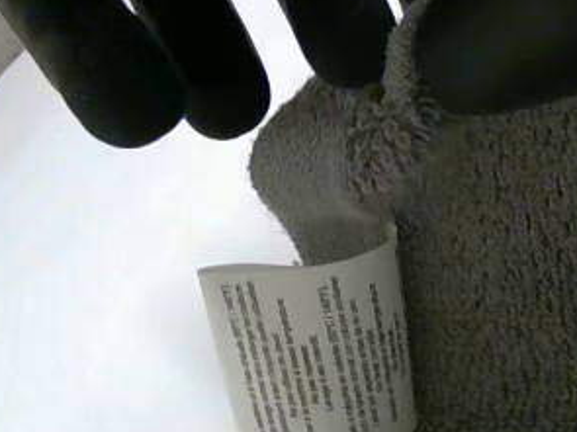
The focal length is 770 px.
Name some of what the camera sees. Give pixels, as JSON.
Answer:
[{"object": "white care label", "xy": [308, 368]}]

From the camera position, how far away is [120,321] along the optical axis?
13.02 inches

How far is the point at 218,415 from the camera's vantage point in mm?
266

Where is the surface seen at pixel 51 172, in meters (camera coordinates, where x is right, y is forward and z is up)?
(-0.140, 0.468, 0.026)

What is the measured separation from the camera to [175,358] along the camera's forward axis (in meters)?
0.297

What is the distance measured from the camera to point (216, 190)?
0.352m

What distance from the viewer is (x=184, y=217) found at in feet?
1.155

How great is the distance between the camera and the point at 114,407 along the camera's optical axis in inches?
11.79

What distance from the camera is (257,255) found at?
0.305 m

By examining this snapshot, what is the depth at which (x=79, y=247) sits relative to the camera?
0.391 meters
